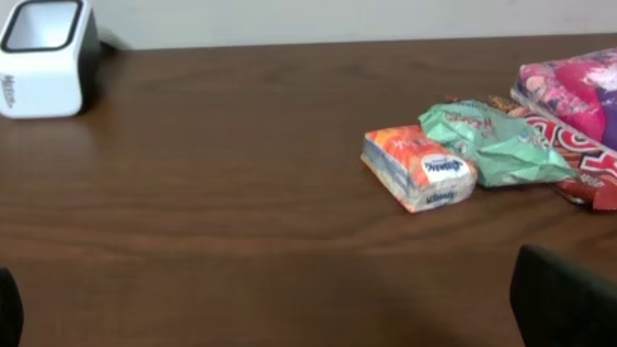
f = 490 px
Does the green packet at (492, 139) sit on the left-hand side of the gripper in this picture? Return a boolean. false
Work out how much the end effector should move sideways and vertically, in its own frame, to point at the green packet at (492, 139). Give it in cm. It's 17.1cm to the right and 8.5cm down in the gripper's frame.
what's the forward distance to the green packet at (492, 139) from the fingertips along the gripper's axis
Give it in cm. That'd be 24.4cm.
